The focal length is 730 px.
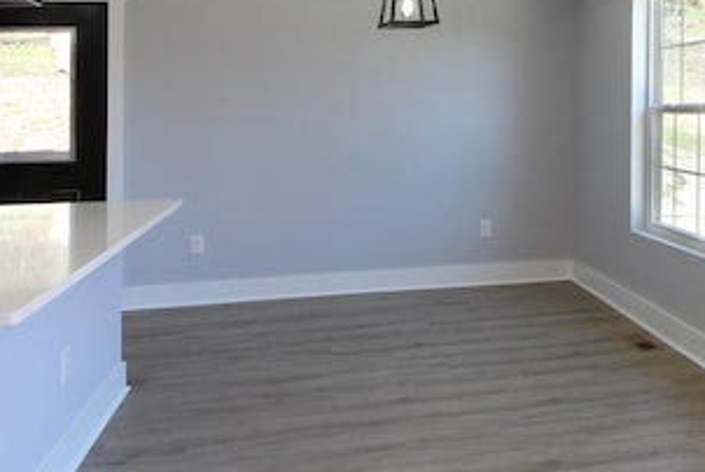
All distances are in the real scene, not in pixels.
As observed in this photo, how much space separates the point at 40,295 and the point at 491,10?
398cm

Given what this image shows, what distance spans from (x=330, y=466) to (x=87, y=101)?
3114 mm

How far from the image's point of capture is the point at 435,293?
5.06 m

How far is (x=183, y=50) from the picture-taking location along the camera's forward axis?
190 inches

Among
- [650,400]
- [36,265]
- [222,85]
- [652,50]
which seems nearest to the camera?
[36,265]

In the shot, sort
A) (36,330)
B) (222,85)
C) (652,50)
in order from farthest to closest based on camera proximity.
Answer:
(222,85), (652,50), (36,330)

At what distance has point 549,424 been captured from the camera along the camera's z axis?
297 cm

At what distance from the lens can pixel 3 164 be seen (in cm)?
486

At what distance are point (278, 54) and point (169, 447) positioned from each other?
2775 millimetres

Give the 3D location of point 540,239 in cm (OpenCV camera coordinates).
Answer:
(139, 2, 523)

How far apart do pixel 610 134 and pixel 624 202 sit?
1.57ft

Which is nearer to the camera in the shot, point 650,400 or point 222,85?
point 650,400

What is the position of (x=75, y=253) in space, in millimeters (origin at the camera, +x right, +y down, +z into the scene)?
(-781, 40, 2222)

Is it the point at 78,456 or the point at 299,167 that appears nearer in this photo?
the point at 78,456

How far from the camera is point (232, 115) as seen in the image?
4.91m

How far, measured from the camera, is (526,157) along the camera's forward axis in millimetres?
5123

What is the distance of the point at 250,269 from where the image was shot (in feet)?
16.6

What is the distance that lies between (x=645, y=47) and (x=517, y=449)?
8.69 ft

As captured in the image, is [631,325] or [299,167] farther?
[299,167]

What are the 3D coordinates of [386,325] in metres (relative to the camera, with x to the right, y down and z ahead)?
(0.22, 0.52, 4.38)

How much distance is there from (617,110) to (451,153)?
3.91 ft

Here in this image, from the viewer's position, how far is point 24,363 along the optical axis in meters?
2.46

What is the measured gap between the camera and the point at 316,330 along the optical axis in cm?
435
